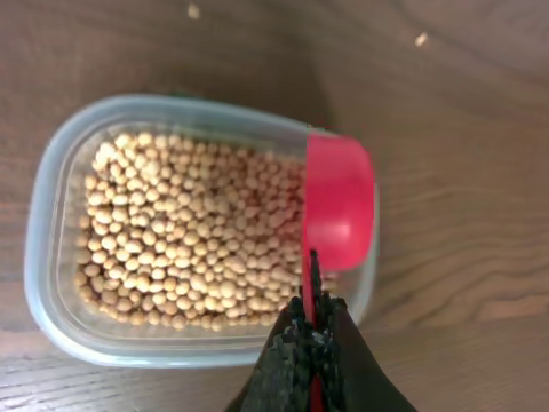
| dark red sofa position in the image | dark red sofa not visible |
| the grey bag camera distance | grey bag not found |
| red scoop (x, y) | (x=339, y=212) |
